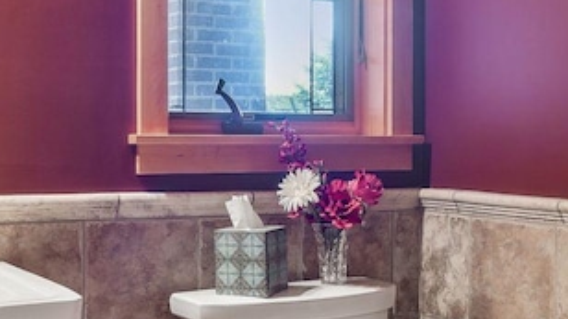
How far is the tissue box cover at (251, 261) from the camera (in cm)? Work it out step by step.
Edge pixels: (214, 260), (288, 260)
Physical size ~ 14.8 cm
Size in pixels = 288 - 214 = 74 px
Focal length ~ 1010 px
Distance from the camera = focal length * physical size / size in pixels = 1010 * 14.8 / 74 = 202.0 cm
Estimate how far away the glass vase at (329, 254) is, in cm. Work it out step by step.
Edge pixels: (329, 225), (335, 284)
Physical size ~ 12.7 cm
Size in pixels = sqrt((335 - 329)**2 + (284 - 225)**2) = 59 px
Distance from the camera = focal length * physical size / size in pixels = 1010 * 12.7 / 59 = 217.4 cm
